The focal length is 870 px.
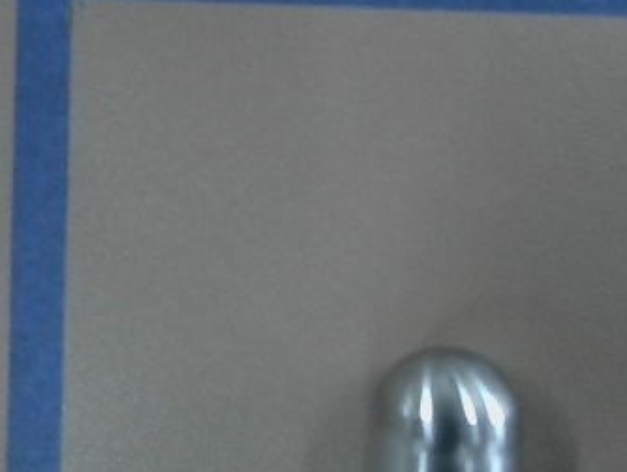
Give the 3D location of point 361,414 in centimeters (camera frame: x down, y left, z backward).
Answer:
(3.1, -0.8, -15.4)

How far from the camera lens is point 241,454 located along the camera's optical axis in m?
0.157

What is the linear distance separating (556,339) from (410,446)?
3.1 cm

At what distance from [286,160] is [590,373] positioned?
0.064 m

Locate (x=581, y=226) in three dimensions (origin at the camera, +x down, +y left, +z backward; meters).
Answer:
(-0.002, -0.046, -0.147)

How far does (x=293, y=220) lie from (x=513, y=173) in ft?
0.127

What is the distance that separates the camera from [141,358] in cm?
15.8

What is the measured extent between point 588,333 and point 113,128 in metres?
0.090

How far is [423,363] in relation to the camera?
0.486ft

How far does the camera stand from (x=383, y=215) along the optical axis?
150 millimetres

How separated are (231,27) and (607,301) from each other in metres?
0.080

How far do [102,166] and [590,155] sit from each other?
8.5cm

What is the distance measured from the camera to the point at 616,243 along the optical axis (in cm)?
14.6

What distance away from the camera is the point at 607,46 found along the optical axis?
14.3 cm

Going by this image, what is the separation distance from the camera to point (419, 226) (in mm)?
150

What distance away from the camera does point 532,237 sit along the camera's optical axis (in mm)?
148

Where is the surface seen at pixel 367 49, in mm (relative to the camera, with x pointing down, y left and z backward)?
(-32, -9, -148)

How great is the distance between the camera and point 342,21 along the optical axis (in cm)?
14.8
